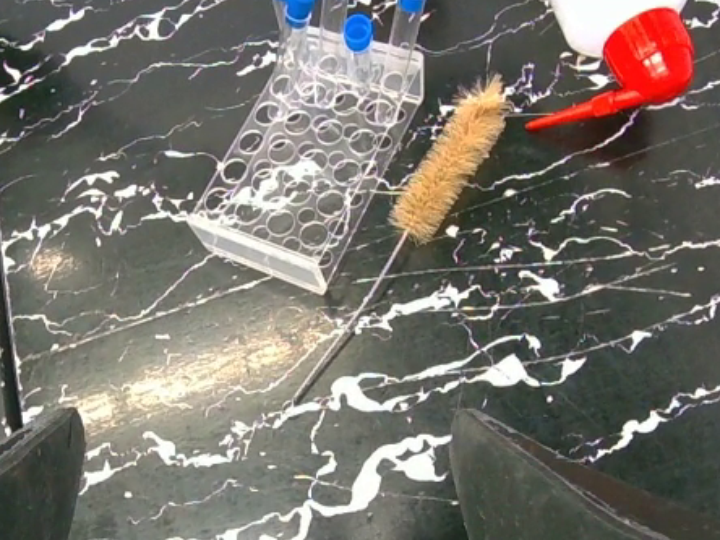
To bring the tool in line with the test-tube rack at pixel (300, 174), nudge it right.
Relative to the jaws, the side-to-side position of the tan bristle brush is 4.1 inches right.
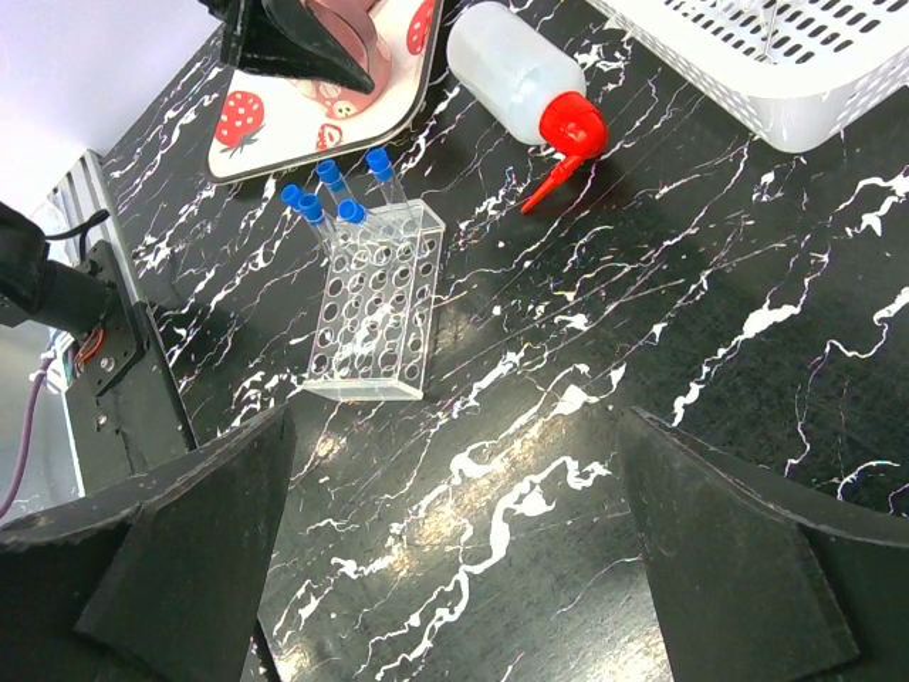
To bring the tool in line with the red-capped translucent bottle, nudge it right.
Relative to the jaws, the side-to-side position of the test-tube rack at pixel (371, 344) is 2.4 inches left.
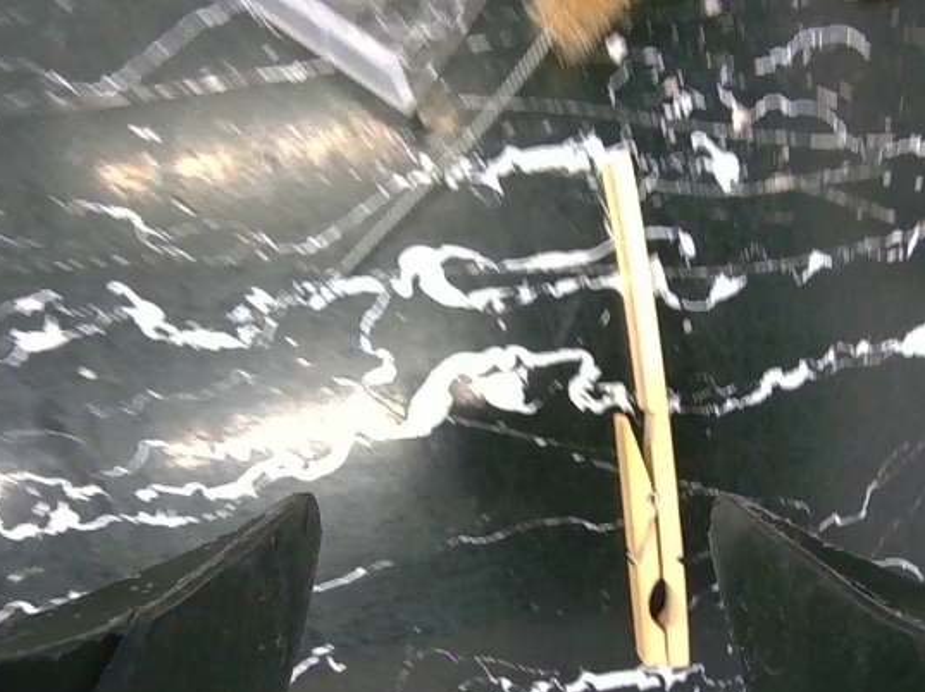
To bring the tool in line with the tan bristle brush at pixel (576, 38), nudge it right.
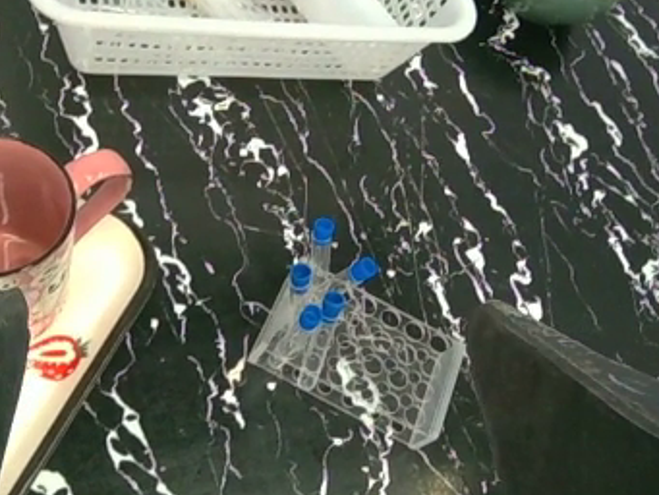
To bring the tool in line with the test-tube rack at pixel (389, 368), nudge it right.
